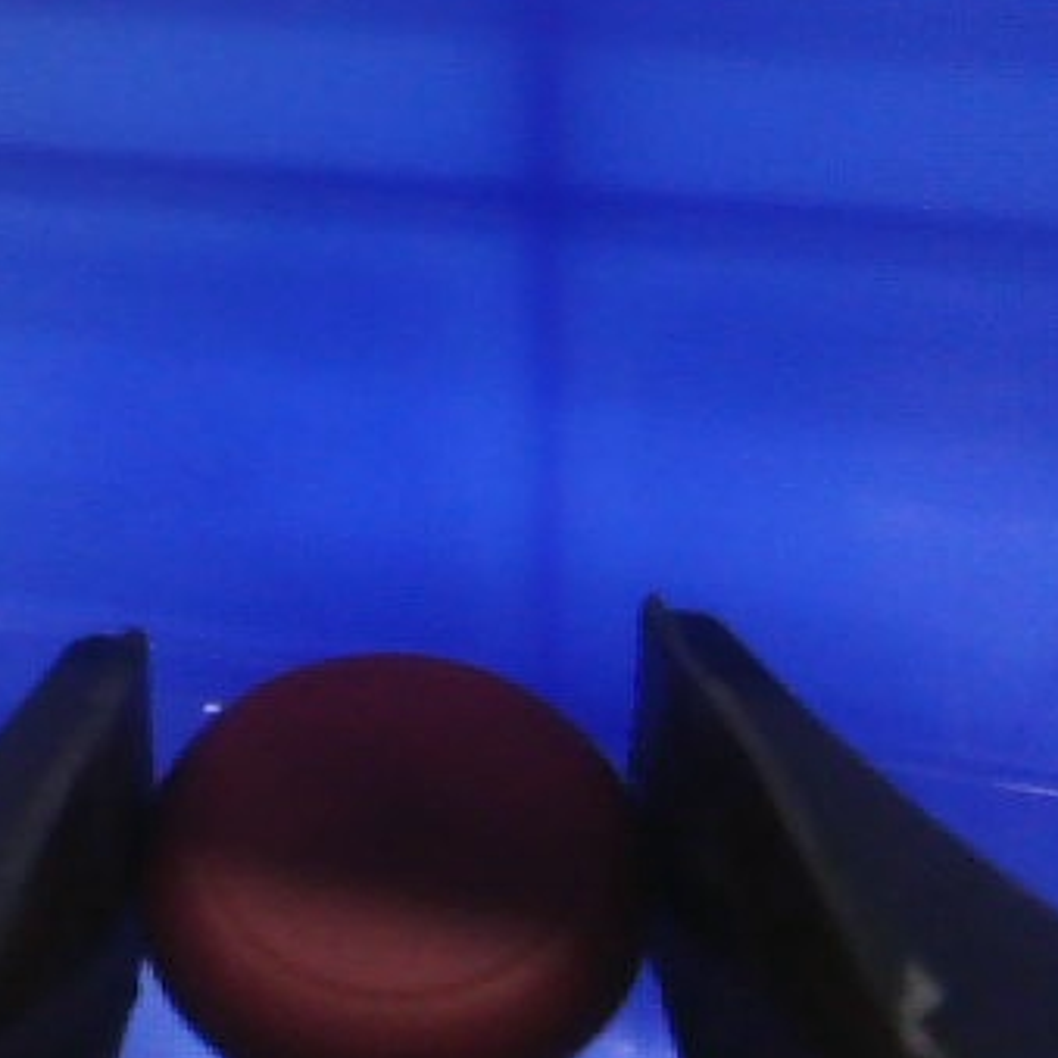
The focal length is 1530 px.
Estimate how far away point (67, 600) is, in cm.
24.8
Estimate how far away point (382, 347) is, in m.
0.165
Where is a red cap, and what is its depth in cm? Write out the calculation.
Position in the image: (391, 897)
Endpoints: (151, 878), (635, 878)
Apparent size = 635 - 151 = 484 px
True size: about 3.1 cm
Distance from the camera = focal length * true size / apparent size = 1530 * 3.1 / 484 = 9.8 cm
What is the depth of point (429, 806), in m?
0.101
